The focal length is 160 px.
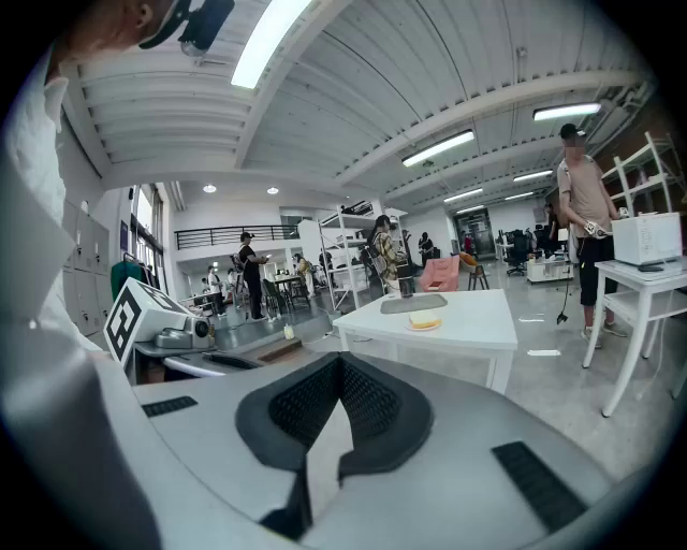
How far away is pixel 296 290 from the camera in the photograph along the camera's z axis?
4.01 m

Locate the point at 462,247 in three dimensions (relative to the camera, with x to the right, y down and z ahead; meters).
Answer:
(3.782, -0.798, 4.432)

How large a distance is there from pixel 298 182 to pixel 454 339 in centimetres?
324.7

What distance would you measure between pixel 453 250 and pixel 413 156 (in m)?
3.25

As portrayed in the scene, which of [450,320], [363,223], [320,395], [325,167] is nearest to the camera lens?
[320,395]

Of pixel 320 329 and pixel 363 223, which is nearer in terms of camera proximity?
pixel 320 329

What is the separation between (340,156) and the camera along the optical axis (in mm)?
2483

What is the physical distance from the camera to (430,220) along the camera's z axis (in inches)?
172.76

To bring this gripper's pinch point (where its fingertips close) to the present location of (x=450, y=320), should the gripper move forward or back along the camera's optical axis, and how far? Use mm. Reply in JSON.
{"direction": "forward", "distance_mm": 470}

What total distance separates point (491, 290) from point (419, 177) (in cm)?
390.1

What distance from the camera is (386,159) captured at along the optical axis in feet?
8.85

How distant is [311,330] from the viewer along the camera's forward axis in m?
2.59

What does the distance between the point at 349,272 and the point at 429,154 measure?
2310 mm

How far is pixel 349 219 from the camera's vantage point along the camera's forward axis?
2773 millimetres

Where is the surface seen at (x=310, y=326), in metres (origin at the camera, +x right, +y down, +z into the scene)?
(-0.531, 0.889, 2.609)

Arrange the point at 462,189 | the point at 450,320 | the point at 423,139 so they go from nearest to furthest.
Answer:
the point at 450,320
the point at 423,139
the point at 462,189

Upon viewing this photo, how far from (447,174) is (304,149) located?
10.593 feet

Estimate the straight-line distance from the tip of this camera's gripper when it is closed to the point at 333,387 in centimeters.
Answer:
2.6

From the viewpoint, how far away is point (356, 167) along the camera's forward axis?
272.0 cm

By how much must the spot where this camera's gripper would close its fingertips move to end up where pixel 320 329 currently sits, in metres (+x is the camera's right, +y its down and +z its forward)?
(-0.366, 0.897, 2.523)

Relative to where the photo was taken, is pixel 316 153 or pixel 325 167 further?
pixel 325 167

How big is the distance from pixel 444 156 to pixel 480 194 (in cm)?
232.3

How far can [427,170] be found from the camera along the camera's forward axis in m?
3.19

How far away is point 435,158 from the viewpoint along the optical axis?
2709mm

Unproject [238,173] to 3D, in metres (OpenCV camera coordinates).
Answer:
(-1.546, -1.481, 1.954)

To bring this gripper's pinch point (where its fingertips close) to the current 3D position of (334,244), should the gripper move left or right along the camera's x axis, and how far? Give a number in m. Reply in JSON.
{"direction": "left", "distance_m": 0.129}

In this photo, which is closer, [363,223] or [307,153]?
[307,153]
